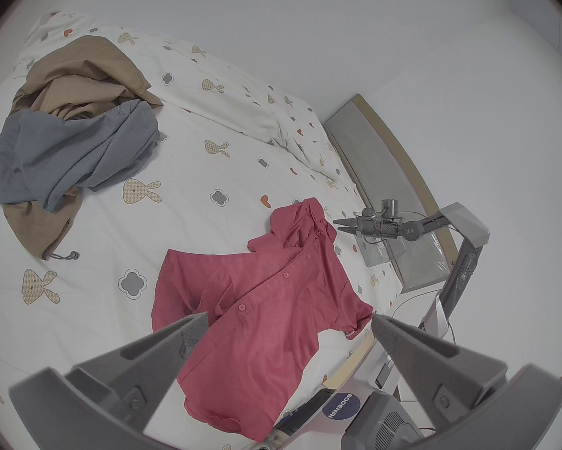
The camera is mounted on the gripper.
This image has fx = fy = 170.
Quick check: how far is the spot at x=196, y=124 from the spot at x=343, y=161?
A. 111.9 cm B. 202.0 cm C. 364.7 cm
A. 111.9 cm

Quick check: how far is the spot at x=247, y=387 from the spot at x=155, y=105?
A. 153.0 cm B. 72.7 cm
B. 72.7 cm

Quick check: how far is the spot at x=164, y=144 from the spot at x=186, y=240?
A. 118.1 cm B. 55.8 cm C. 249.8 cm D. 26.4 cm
D. 26.4 cm

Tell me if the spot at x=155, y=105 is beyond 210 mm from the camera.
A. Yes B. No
A. Yes

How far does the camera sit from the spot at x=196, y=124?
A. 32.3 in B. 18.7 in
B. 18.7 in

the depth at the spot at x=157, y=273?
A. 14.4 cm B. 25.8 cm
B. 25.8 cm

